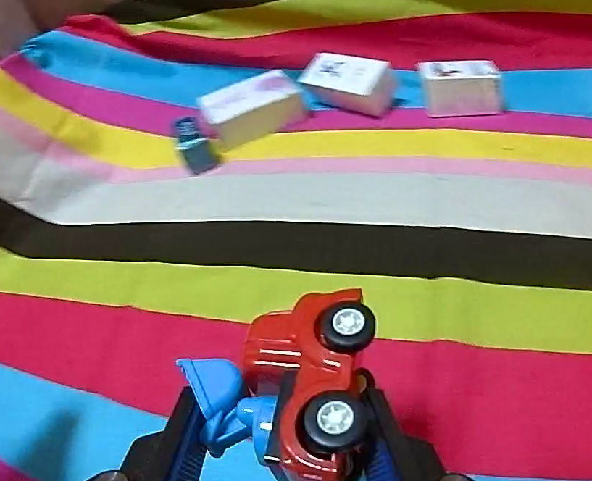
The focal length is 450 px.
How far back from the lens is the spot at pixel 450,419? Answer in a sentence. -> In this image, the depth of the spot at pixel 450,419 is roughly 7.2 in.
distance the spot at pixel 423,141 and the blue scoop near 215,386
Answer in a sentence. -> Between the spot at pixel 423,141 and the blue scoop near 215,386, the distance is 11.9 in.
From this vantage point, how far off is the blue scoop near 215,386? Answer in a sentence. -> Seen from the camera, the blue scoop near 215,386 lies at a depth of 4.1 in.
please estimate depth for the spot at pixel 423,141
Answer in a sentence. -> From the viewpoint of this photo, the spot at pixel 423,141 is 13.9 in away.
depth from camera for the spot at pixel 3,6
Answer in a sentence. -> The photo places the spot at pixel 3,6 at a depth of 14.9 in.
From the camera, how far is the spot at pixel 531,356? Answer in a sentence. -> The range from the camera to the spot at pixel 531,356 is 7.7 in.
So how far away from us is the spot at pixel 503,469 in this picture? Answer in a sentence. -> The spot at pixel 503,469 has a depth from the camera of 6.3 in.
